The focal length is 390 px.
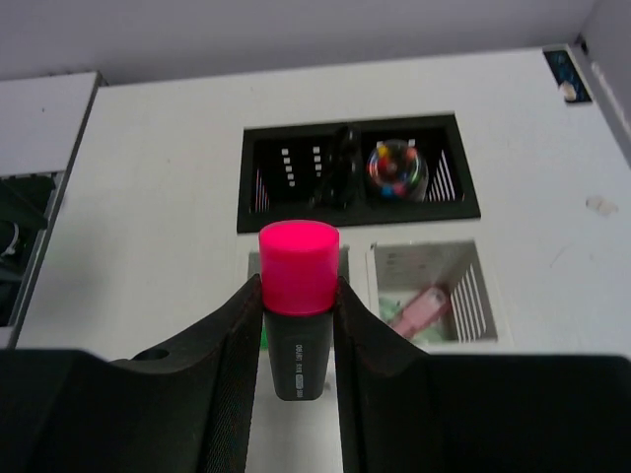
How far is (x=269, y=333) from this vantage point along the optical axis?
0.482 ft

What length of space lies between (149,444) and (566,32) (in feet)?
2.448

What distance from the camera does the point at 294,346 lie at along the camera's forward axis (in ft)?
0.485

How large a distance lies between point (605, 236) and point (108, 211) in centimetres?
57.9

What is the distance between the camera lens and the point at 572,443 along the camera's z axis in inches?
1.17

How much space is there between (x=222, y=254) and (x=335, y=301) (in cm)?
33.2

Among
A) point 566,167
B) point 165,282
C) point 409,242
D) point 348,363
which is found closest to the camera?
point 348,363

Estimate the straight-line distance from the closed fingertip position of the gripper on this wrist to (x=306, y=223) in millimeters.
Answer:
29

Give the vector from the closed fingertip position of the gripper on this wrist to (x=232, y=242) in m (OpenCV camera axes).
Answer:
(-0.090, -0.016, 0.296)

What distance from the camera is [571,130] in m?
0.482

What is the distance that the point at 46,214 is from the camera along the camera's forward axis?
0.479 meters

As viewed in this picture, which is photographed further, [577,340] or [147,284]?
[147,284]

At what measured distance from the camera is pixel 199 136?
52.7cm

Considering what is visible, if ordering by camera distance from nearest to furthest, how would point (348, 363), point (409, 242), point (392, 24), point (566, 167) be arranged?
1. point (348, 363)
2. point (409, 242)
3. point (566, 167)
4. point (392, 24)

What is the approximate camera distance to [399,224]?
0.297 meters

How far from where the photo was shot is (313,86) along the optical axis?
0.553 meters

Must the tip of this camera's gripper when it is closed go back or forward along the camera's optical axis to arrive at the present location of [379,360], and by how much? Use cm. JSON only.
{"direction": "back", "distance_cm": 7.5}

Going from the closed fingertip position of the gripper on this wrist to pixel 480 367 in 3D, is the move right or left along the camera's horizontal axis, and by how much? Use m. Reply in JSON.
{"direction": "right", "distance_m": 0.021}

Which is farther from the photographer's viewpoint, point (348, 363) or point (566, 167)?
point (566, 167)

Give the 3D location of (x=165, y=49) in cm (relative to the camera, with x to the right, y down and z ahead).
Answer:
(-22.6, -29.0, 57.5)

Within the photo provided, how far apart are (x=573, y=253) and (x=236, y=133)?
1.413ft

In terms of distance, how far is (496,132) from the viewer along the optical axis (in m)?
0.490

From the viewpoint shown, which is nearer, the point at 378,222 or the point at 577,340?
the point at 378,222

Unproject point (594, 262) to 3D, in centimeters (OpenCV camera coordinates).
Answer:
(29.3, 2.1, 40.2)

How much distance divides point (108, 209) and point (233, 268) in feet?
0.621

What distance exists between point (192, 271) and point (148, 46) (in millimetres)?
369

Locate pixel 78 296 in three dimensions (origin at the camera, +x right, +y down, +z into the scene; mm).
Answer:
(-267, 60, 430)
